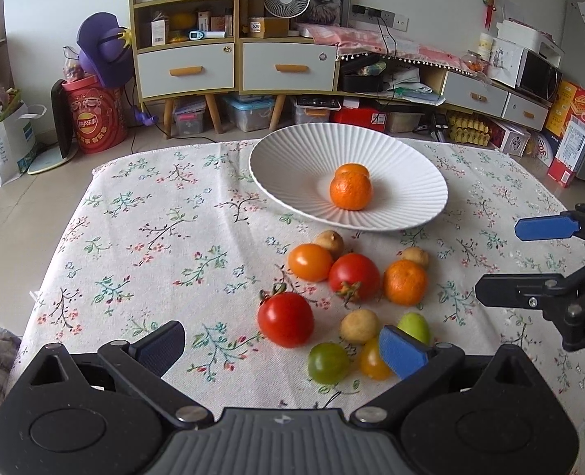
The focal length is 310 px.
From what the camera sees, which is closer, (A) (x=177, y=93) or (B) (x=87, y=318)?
(B) (x=87, y=318)

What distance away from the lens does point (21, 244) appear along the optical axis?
68.0 cm

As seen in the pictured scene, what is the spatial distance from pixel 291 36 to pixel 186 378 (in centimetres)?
121.9

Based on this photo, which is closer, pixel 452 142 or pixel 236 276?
pixel 236 276

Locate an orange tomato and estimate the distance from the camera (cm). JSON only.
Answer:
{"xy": [310, 262], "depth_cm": 23.0}

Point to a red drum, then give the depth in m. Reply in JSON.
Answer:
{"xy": [97, 119], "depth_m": 0.985}

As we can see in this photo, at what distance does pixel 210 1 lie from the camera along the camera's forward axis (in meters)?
0.925

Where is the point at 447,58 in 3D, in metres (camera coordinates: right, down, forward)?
(0.721, -0.839, 1.096)

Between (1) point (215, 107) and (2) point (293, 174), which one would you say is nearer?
(2) point (293, 174)

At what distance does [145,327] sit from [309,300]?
126 mm

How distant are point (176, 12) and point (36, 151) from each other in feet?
2.986

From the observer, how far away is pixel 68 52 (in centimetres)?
80.5

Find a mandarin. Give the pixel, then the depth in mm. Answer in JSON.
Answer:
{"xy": [405, 283], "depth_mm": 213}

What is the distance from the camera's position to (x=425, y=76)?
1.194m

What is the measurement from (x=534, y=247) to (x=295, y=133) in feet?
1.117

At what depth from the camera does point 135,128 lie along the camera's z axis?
1188 millimetres

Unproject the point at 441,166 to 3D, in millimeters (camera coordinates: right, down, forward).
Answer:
(231, -113, 425)

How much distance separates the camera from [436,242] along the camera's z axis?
0.281 m

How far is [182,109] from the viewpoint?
1.087m

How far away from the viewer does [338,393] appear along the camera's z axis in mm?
174

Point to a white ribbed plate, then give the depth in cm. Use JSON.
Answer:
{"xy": [283, 160], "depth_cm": 32.9}
